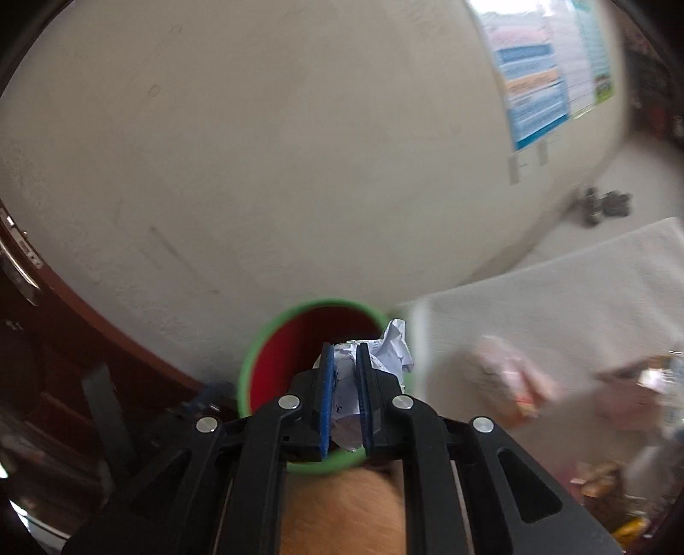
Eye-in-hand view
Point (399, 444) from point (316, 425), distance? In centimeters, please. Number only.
2.5
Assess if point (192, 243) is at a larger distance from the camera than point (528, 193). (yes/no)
no
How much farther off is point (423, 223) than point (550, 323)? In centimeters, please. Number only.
33.1
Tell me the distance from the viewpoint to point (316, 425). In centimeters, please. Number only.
7.0
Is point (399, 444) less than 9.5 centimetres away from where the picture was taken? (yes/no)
yes
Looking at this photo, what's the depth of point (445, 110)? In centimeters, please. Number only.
41.0
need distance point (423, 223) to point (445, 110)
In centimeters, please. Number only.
26.0
